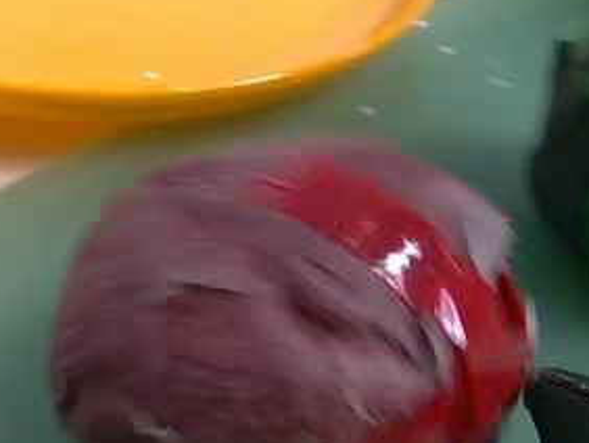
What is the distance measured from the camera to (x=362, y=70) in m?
0.234

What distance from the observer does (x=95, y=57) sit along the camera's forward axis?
21.5 cm

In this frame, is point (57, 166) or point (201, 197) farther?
point (57, 166)

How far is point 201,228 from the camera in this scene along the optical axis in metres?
0.103

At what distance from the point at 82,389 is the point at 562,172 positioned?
0.103 metres

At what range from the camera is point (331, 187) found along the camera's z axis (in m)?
0.106

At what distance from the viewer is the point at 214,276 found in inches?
3.85

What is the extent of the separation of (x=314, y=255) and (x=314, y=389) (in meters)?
0.016

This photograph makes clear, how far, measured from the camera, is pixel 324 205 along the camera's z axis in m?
0.103

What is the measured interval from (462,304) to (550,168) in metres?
0.079

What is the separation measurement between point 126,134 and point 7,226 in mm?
40

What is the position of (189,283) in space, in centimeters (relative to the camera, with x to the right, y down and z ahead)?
(-1.3, 0.7, 9.9)

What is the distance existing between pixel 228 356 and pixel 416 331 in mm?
21

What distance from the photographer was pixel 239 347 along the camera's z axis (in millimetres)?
92

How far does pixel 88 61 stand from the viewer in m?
0.213

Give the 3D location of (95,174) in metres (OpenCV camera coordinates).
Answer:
(-0.044, -0.011, 0.182)

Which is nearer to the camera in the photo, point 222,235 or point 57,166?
point 222,235

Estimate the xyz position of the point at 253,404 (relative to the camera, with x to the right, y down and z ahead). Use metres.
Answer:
(-0.005, 0.021, 0.092)

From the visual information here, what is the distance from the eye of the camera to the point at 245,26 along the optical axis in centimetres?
24.0

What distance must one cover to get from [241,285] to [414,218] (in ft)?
0.073
